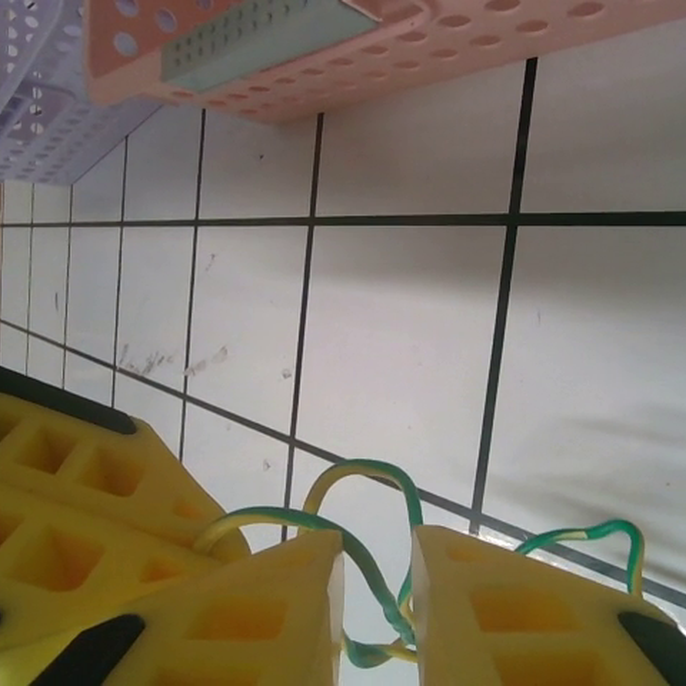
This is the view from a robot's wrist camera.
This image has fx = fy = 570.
For the lilac basket at (19, 115) to come late in a sideways sweep across the picture, which side should the sweep start on, right or left?
Right
Would the centre of the photo get closer to the lilac basket at (19, 115) if the lilac basket at (19, 115) were nudged slightly rightward?
Yes
